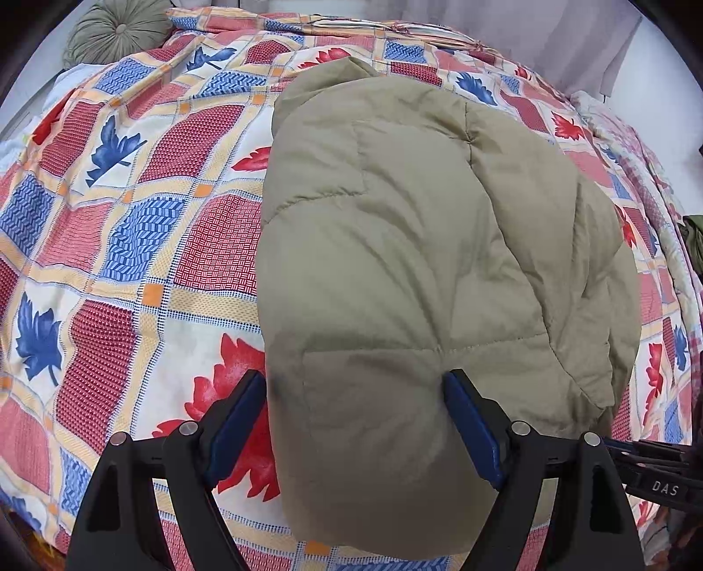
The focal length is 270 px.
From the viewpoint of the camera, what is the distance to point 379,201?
4.93 inches

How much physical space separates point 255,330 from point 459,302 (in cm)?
14.4

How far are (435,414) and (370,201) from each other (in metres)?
0.10

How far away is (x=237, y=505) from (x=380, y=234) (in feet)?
0.68

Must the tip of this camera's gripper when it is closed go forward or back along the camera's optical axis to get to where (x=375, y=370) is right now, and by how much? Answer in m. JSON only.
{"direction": "back", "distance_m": 0.023}

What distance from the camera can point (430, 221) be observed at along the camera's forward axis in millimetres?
123

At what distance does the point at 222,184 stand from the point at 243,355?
0.575 ft

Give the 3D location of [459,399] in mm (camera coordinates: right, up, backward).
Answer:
(42, -39, -97)

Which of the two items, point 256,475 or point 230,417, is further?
point 256,475

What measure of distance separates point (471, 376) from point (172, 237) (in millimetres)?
252

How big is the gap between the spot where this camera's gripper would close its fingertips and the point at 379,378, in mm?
26

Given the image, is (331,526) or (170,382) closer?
(331,526)

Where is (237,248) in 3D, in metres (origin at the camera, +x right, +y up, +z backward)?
(-0.099, 0.044, -0.212)

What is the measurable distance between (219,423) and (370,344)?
0.07m

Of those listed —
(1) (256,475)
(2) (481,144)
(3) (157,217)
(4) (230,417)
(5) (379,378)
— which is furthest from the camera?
(3) (157,217)

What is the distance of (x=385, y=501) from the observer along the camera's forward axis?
0.09 meters

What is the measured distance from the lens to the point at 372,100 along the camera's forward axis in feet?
0.45

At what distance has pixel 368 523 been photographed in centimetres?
8.8

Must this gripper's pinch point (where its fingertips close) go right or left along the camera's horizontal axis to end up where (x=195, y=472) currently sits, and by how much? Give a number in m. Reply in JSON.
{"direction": "left", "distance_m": 0.042}

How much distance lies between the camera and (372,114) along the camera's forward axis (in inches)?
5.32

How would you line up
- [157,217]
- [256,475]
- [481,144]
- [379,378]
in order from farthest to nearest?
1. [157,217]
2. [256,475]
3. [481,144]
4. [379,378]

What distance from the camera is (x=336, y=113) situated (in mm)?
138

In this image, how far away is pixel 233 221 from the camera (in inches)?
8.70

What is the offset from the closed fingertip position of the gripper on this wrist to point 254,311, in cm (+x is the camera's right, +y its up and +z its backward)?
(-7.6, 2.7, -6.7)

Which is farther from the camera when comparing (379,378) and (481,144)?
(481,144)

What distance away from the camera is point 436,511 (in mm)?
92

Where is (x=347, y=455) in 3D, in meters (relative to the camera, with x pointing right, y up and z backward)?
(-0.003, -0.063, -0.098)
